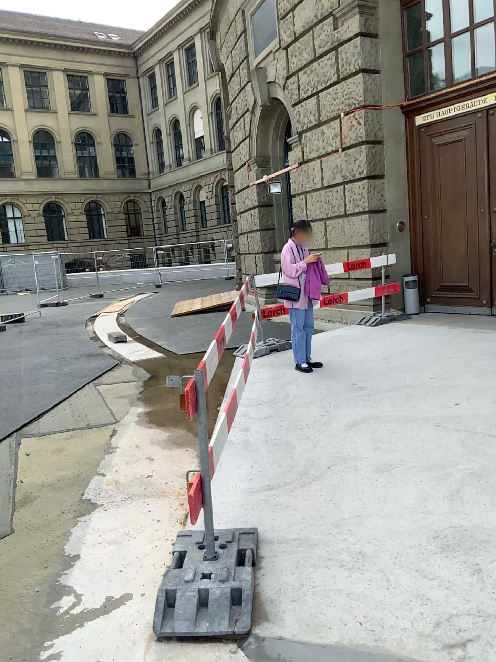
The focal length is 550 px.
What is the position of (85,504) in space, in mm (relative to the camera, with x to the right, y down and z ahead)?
(-1042, 1114, 3500)

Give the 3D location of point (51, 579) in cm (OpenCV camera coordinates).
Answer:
(-97, 123, 272)

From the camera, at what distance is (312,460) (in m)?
3.72

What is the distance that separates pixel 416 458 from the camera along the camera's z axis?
11.9 ft

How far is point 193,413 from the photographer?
2.45 m

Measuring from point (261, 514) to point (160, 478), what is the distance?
1.05 metres

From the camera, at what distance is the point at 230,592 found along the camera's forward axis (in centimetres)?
229

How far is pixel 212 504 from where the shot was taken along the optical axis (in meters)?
3.11

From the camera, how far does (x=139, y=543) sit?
118 inches

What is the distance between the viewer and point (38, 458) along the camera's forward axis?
15.2 ft

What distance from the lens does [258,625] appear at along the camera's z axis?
2.22 m

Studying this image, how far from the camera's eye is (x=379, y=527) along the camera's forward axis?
2.84m

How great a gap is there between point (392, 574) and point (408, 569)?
84 millimetres

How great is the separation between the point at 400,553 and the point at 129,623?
127cm

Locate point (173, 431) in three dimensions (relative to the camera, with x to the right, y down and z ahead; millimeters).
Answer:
(-673, 910, 4875)
